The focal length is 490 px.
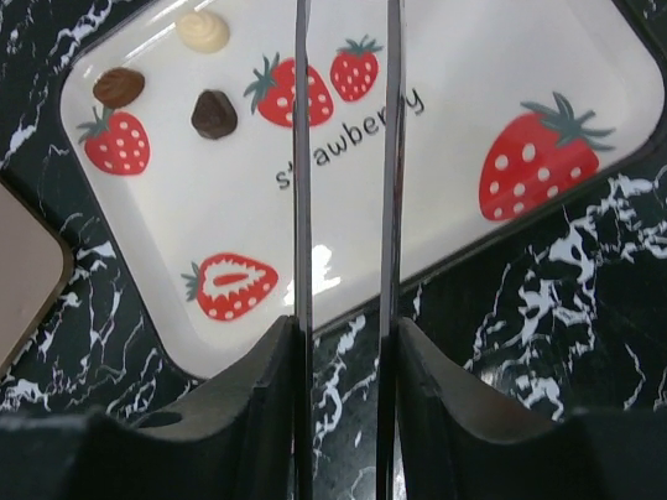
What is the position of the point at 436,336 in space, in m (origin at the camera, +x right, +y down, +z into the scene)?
(0.064, 0.053, 0.296)

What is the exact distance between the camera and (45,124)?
38.5cm

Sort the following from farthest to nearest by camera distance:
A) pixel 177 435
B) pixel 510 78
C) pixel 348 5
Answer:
1. pixel 348 5
2. pixel 510 78
3. pixel 177 435

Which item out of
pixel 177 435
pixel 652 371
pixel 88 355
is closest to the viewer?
pixel 177 435

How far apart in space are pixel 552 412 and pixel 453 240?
0.12 metres

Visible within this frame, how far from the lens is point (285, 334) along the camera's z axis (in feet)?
0.42

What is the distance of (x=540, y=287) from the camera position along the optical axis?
282 mm

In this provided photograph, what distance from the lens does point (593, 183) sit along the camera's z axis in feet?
0.87

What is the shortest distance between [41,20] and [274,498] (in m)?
0.43

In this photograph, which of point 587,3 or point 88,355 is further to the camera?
point 88,355

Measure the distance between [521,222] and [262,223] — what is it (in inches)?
6.45

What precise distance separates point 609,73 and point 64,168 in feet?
1.25

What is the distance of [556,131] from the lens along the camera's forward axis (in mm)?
282

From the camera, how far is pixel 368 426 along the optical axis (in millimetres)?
302

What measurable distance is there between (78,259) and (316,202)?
0.19 metres

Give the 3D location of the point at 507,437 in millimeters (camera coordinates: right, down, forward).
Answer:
(22, 24, 60)

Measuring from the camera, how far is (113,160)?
1.182 feet

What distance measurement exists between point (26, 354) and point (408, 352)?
367mm

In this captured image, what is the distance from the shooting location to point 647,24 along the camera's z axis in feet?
0.91

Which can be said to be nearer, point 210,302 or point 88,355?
point 210,302

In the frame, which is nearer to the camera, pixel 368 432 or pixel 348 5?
pixel 368 432

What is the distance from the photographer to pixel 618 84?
0.27 m

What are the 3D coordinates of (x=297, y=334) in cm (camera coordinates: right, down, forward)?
(-1.0, 2.4, 13.6)
